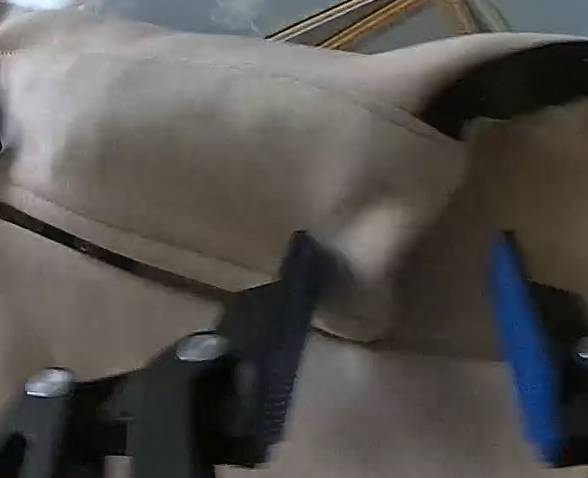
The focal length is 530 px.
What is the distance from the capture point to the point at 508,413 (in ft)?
0.37

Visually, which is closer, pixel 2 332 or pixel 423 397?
pixel 423 397

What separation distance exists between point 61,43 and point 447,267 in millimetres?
143

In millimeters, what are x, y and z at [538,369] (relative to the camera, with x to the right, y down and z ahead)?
(37, 22, 77)

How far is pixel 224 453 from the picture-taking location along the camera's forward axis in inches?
2.96

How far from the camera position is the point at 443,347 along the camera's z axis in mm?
123

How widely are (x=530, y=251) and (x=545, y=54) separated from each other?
0.05 metres

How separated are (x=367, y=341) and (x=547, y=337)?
52mm

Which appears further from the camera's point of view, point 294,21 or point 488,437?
point 294,21

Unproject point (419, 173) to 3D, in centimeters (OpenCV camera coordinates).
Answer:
(2.8, -1.4, 11.5)

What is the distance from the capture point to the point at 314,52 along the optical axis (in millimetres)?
126

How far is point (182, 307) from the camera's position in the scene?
140 millimetres

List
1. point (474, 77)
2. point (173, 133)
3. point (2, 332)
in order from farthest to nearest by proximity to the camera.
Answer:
1. point (2, 332)
2. point (173, 133)
3. point (474, 77)

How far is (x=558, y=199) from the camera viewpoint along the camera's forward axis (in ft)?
0.38

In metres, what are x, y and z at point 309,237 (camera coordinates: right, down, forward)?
(0.004, 0.000, 0.121)

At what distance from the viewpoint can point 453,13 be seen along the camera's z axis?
0.15 meters

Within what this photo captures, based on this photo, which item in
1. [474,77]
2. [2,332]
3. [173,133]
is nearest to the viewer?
[474,77]

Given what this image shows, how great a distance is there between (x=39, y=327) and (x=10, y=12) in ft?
0.42

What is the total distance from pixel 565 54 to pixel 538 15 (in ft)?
0.19

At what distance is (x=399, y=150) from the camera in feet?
0.37

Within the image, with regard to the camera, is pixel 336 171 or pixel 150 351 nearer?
pixel 336 171

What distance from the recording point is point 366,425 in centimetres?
11.9

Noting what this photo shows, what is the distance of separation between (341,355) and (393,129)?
0.06 m
